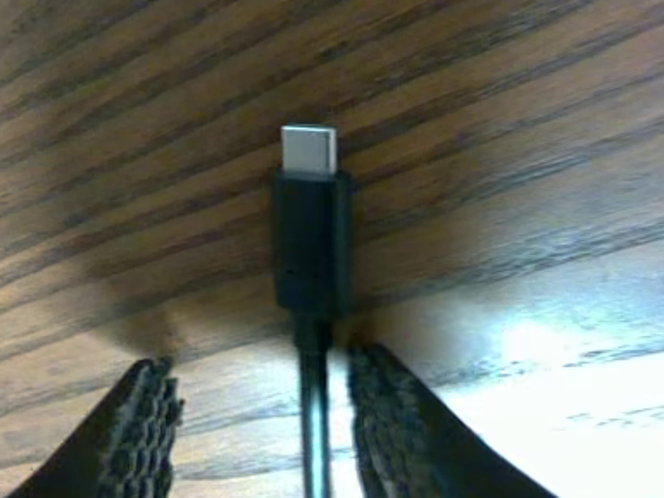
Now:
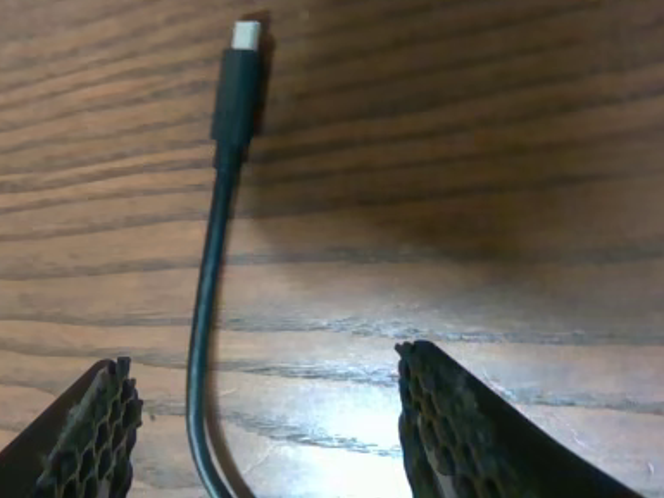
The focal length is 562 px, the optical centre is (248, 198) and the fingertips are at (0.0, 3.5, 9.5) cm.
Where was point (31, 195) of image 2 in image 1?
out of view
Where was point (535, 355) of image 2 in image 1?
out of view
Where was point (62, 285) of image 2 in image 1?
[57, 411]
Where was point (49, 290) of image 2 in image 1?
[41, 421]
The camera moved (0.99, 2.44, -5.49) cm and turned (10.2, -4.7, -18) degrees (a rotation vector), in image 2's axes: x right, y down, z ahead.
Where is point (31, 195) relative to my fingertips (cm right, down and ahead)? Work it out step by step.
Same point in image 1: out of view, so can't triangulate
Depth by eye ≈ 16.4 cm
Right of the camera = (x - centre x) × depth / focal length = (31 - 248) × 16.4 / 562 = -6.3 cm
Down from the camera = (y - centre y) × depth / focal length = (195 - 198) × 16.4 / 562 = -0.1 cm
Offset = (right, down, depth) - fingertips = (-6.3, -0.1, 16.4) - (0.0, 3.5, 9.5) = (-6.3, -3.6, 6.9) cm
Is that point where the fingertips would close? no
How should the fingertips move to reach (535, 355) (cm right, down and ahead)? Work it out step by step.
Same point in image 1: out of view, so can't triangulate
Depth by eye ≈ 12.2 cm
Right of the camera = (x - centre x) × depth / focal length = (535 - 248) × 12.2 / 562 = 6.2 cm
Down from the camera = (y - centre y) × depth / focal length = (355 - 198) × 12.2 / 562 = 3.4 cm
Offset = (right, down, depth) - fingertips = (6.2, 3.4, 12.2) - (0.0, 3.5, 9.5) = (6.2, -0.1, 2.7) cm
Is that point where the fingertips would close? no
